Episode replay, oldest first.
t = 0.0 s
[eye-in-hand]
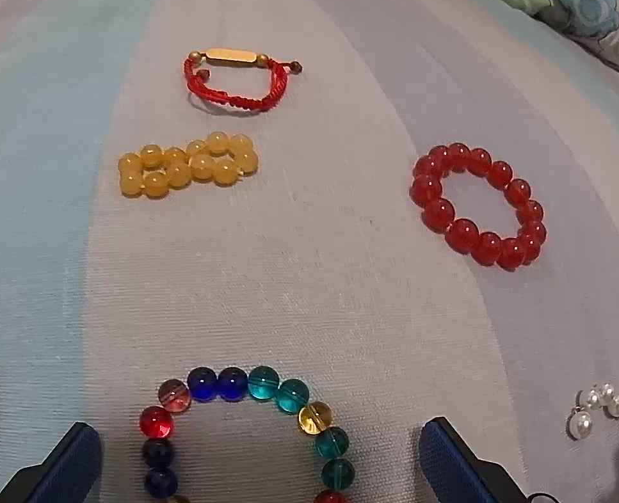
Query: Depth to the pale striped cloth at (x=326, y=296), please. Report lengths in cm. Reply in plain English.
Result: Around 13.5 cm.
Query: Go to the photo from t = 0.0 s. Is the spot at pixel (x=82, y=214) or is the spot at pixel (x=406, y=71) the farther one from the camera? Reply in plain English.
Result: That would be the spot at pixel (x=406, y=71).
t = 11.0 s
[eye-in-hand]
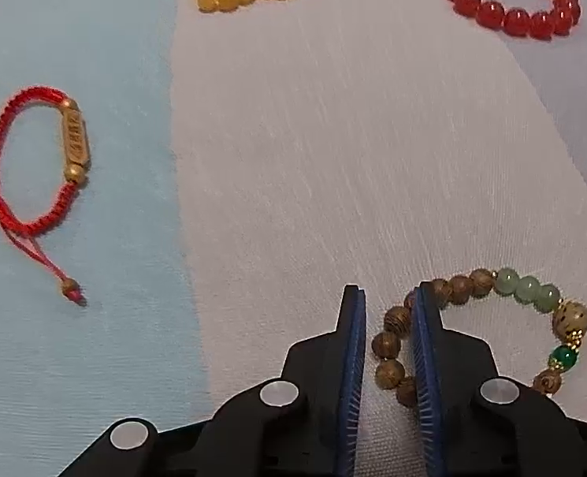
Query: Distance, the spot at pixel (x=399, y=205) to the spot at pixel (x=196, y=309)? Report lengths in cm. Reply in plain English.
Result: My estimate is 7.5 cm.
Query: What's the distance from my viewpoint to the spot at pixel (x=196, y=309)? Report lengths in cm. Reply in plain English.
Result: I'd say 15.1 cm.
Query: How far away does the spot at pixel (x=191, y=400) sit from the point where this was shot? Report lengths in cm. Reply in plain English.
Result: Looks like 13.8 cm.
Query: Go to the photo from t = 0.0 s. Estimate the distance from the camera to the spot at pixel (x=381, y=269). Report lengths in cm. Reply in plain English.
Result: Roughly 14.6 cm from the viewpoint.
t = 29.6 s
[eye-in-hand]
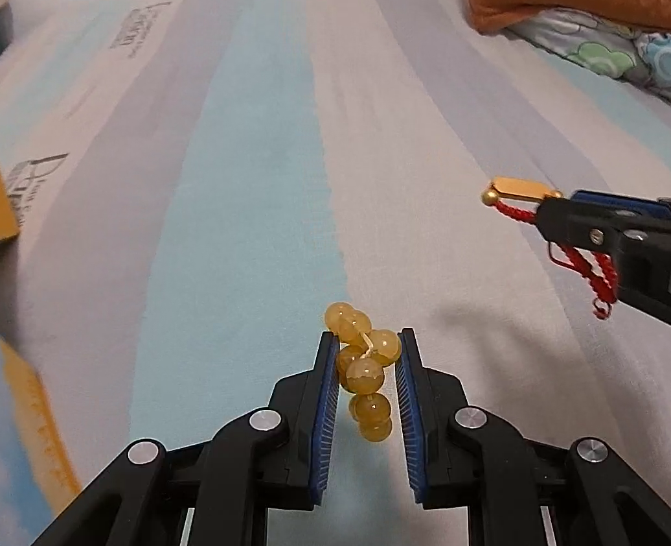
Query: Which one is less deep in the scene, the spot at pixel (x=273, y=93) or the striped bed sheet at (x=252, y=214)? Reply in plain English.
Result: The striped bed sheet at (x=252, y=214) is closer to the camera.
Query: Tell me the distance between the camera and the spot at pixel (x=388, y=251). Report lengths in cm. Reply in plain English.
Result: Maybe 29.0 cm.
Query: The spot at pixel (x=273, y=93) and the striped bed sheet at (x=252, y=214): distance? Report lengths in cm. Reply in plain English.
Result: About 23.1 cm.
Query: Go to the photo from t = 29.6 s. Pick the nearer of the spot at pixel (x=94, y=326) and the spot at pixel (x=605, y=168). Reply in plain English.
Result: The nearer one is the spot at pixel (x=94, y=326).
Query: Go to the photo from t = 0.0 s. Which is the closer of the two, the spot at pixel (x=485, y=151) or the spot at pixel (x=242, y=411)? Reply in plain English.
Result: The spot at pixel (x=242, y=411), I think.
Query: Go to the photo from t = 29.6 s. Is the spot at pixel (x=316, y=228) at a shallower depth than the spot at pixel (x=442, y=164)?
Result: Yes.
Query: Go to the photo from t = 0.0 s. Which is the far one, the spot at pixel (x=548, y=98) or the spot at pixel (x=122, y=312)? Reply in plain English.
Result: The spot at pixel (x=548, y=98) is the more distant one.
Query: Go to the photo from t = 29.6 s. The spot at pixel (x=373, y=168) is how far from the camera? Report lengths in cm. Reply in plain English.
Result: Looks like 36.1 cm.
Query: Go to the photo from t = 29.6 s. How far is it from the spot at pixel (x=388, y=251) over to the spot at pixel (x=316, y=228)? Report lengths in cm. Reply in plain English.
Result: That's roughly 6.0 cm.
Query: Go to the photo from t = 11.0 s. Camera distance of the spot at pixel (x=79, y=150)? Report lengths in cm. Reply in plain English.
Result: It's about 17.4 cm away.
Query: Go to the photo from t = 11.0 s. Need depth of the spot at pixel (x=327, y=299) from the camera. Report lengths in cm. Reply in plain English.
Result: It's about 14.8 cm away.
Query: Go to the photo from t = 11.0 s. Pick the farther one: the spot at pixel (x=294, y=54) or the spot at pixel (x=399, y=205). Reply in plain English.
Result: The spot at pixel (x=294, y=54), by depth.
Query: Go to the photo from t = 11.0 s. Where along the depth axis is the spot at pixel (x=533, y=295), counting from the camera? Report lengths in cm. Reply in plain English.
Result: The depth is 14.0 cm.
